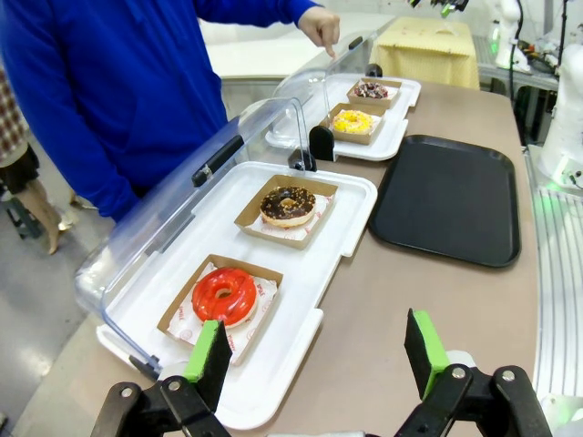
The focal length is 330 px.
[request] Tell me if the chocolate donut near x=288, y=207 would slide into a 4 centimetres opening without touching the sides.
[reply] No.
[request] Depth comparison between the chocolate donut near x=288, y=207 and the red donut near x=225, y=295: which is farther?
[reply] chocolate donut
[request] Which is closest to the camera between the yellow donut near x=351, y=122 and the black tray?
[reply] black tray
